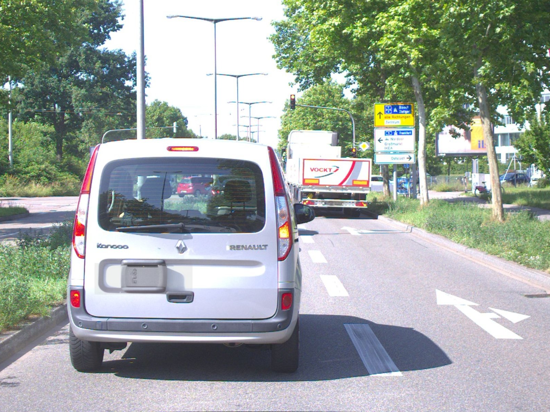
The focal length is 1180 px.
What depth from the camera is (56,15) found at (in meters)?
48.0

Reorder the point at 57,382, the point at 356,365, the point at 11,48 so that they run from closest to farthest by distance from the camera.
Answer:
the point at 57,382 → the point at 356,365 → the point at 11,48

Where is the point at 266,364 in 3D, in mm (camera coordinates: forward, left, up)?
(8656, 63, -1157)

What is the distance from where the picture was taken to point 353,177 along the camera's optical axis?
42.5 meters

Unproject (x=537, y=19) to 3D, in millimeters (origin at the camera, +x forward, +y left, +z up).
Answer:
(27853, -6176, 4379)

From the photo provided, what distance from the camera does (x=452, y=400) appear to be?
26.0ft

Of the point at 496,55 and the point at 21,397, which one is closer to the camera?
the point at 21,397

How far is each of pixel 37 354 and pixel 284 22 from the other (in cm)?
4984

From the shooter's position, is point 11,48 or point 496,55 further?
point 11,48

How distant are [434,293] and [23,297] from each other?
6751 mm

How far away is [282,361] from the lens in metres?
8.39

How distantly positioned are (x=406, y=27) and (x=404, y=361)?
3329 cm

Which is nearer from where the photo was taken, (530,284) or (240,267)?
(240,267)

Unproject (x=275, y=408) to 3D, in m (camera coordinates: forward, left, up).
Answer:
(7.78, 0.00, -1.33)

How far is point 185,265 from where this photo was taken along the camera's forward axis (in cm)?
805

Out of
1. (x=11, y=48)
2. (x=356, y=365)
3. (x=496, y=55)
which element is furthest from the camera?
(x=11, y=48)

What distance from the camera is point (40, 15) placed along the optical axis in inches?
1797

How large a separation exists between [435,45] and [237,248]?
3462cm

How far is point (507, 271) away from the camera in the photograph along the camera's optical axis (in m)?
19.4

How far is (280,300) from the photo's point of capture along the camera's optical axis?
805cm

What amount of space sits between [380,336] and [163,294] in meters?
3.66

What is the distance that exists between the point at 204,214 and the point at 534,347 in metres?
3.94

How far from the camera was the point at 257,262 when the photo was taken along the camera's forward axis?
8078 mm
